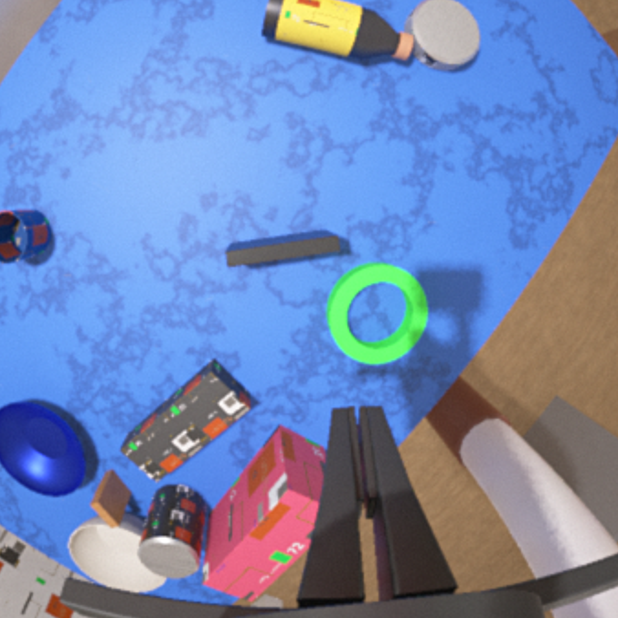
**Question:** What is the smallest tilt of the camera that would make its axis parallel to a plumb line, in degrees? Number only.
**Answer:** 17

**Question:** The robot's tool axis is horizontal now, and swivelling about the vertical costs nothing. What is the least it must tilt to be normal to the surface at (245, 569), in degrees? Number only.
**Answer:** 90

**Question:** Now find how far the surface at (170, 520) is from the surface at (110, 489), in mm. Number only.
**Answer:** 94

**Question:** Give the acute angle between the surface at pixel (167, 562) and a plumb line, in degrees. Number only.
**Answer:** 90

